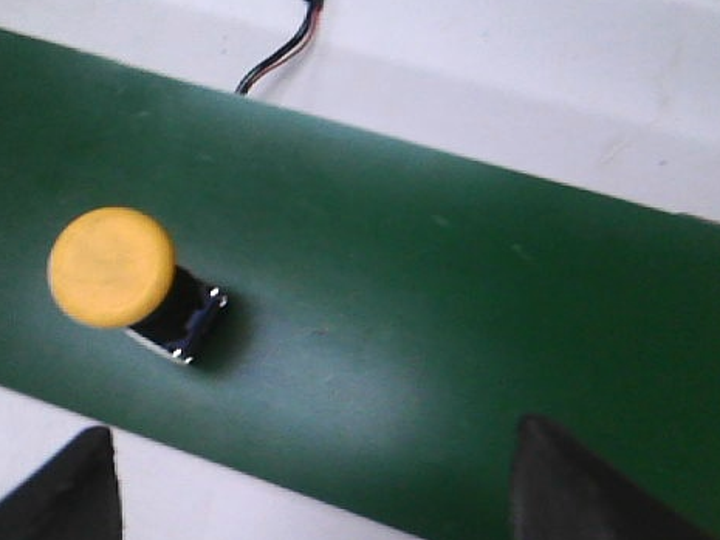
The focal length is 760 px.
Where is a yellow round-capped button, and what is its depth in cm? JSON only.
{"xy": [110, 265], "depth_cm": 21.8}
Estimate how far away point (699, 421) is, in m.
0.274
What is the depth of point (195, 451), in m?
0.284
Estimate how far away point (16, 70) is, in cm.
33.0
